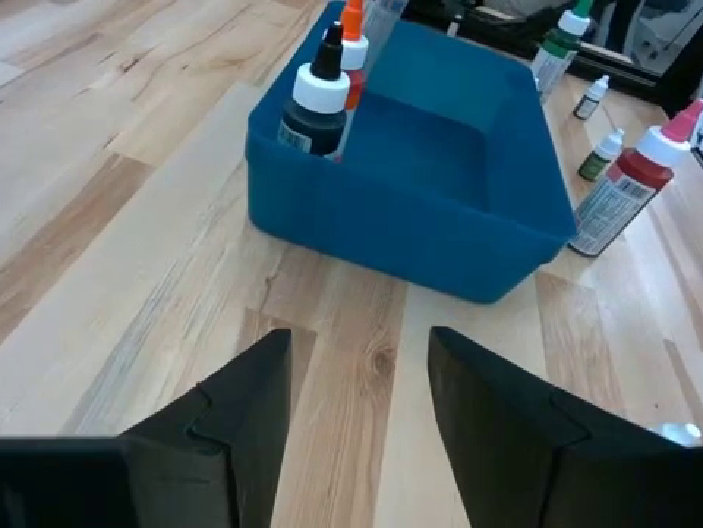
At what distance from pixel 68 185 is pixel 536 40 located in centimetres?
63.2

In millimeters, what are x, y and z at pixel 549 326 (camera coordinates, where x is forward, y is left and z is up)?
(309, -125, -40)

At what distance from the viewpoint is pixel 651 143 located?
316 mm

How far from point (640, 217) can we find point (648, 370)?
19.0cm

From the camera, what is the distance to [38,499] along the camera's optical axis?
3.4 cm

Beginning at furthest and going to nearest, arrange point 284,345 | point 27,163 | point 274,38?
point 274,38, point 27,163, point 284,345

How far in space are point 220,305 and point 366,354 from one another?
0.267ft

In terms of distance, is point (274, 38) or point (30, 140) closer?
point (30, 140)

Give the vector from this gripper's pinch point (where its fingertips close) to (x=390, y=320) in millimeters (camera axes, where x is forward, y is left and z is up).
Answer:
(163, -19, -12)

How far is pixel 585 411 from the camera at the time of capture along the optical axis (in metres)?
0.07

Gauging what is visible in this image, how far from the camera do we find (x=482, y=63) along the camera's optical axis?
1.433ft

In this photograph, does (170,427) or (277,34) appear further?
(277,34)

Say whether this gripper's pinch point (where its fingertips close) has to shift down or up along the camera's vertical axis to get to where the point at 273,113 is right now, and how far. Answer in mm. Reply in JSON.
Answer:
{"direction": "up", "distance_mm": 106}

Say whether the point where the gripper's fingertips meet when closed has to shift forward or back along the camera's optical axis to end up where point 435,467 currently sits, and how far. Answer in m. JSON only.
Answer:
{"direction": "forward", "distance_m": 0.110}

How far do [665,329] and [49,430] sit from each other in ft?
1.23

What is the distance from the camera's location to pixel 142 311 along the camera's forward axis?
0.23 metres

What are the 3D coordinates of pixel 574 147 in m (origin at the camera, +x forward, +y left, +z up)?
(0.510, -0.232, 0.122)

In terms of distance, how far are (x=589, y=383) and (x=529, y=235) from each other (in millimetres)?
102

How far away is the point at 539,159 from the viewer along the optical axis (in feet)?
1.08

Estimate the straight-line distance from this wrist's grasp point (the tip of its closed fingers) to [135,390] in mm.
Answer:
139

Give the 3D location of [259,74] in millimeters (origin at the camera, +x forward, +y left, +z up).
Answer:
(432, 85, 174)

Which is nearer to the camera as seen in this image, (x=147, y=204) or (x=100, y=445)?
(x=100, y=445)

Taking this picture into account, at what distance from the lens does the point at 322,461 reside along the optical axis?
20.6cm

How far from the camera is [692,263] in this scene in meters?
0.41

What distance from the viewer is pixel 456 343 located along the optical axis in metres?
0.10

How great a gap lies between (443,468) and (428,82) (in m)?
0.35

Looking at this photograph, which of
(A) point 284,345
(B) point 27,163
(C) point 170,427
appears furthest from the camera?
(B) point 27,163
